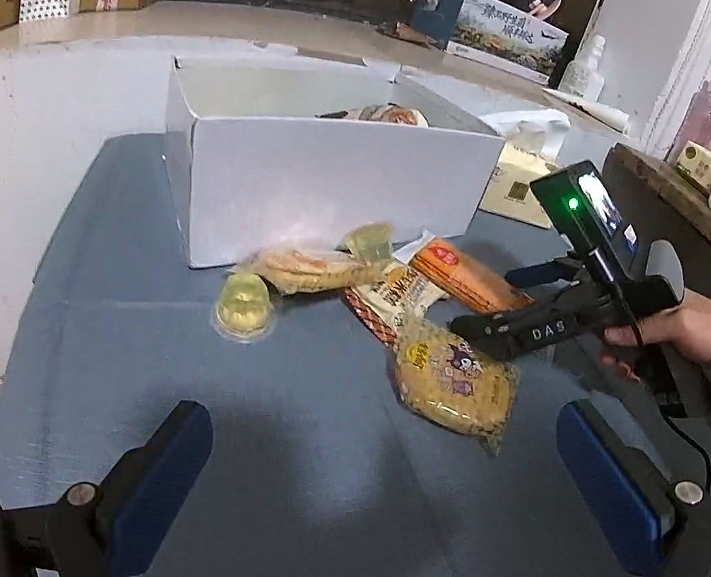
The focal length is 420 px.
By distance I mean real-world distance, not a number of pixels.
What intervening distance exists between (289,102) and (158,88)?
0.170 m

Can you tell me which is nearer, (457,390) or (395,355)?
(457,390)

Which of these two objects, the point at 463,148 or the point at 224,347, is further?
the point at 463,148

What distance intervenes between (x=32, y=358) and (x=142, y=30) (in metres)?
0.432

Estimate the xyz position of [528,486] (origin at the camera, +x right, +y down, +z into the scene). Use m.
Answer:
(0.107, 0.127, 0.228)

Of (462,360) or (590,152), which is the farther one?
(590,152)

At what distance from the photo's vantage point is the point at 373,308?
306 millimetres

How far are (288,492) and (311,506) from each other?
0.55 inches

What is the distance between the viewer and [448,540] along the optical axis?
7.66 inches

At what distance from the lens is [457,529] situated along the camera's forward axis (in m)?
0.200

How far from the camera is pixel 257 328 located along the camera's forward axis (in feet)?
0.912

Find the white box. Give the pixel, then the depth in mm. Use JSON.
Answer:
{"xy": [327, 185], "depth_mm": 310}

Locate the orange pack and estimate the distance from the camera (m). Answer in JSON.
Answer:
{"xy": [463, 281], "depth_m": 0.336}

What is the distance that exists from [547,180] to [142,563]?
0.265m

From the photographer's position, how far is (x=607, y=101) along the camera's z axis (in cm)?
73.3

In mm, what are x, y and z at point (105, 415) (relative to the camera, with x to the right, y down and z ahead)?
(-144, 72, 201)

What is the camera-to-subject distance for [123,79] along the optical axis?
0.408m

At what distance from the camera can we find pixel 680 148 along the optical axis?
0.666m

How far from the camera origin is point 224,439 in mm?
214
